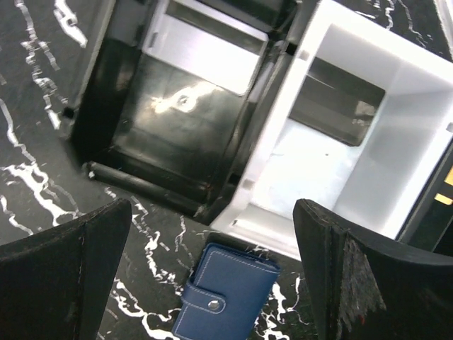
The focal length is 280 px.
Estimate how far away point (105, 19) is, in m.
0.161
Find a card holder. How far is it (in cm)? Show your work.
Position in the image: (226, 294)
Edge pixels: (188, 281), (258, 315)
Apparent span = √((258 - 188)² + (315 - 281)²) = 78 px
Physical span ≈ 7.9 cm
Depth = focal length × physical span / apparent span = 280 × 7.9 / 78 = 28.4 cm
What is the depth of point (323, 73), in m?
0.240
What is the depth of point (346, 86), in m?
0.244
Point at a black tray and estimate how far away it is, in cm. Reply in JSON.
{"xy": [177, 120], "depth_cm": 25.0}
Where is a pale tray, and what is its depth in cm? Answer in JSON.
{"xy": [304, 166], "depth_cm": 26.4}
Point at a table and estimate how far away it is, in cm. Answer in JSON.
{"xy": [28, 162], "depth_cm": 25.3}
